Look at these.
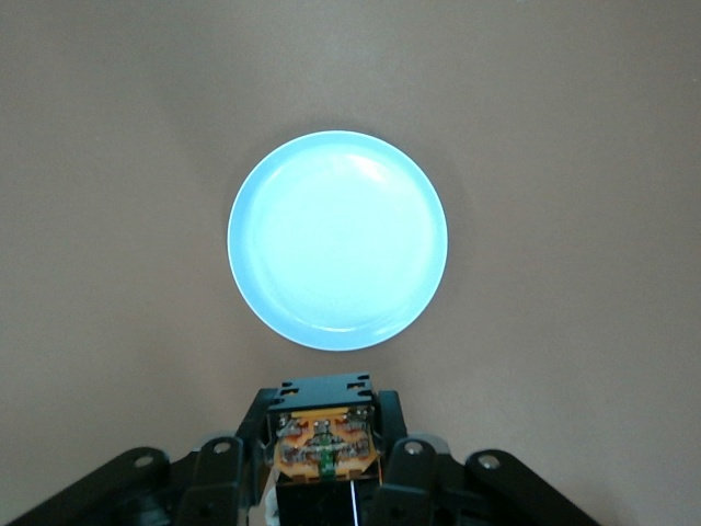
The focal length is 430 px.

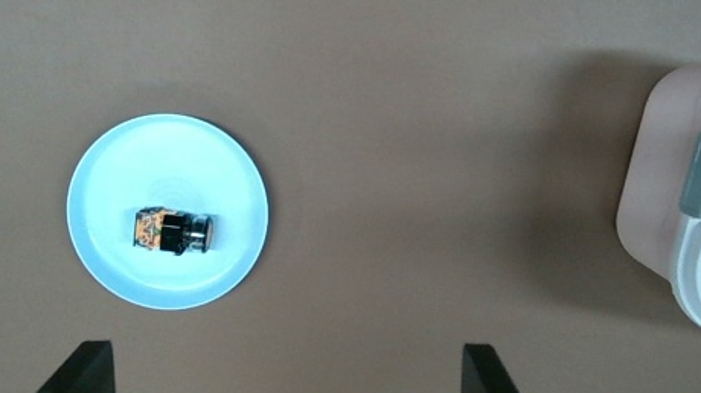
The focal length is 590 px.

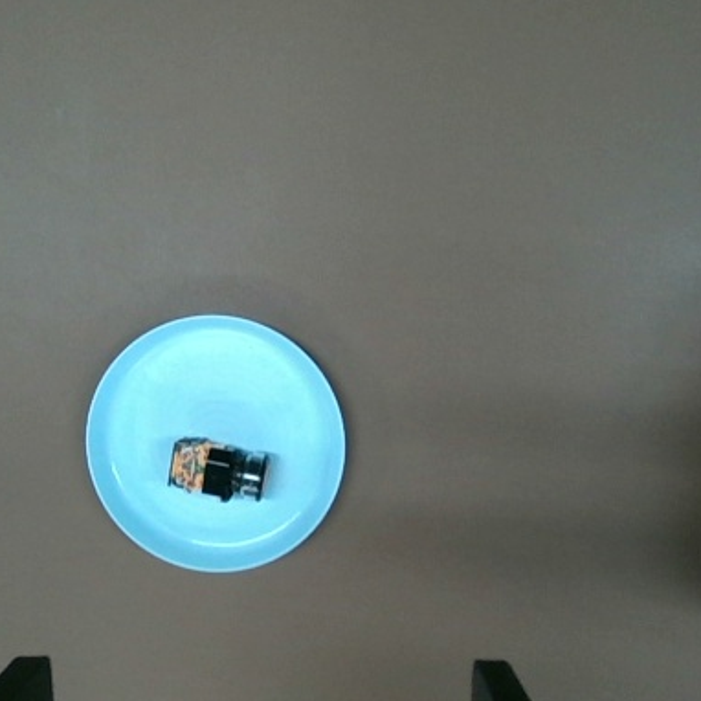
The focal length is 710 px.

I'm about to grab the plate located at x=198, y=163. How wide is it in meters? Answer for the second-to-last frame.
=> It measures about 0.188 metres.
